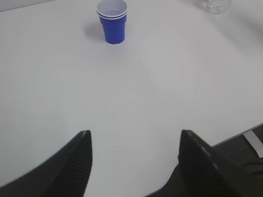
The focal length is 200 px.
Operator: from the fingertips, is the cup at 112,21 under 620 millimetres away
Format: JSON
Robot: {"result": true}
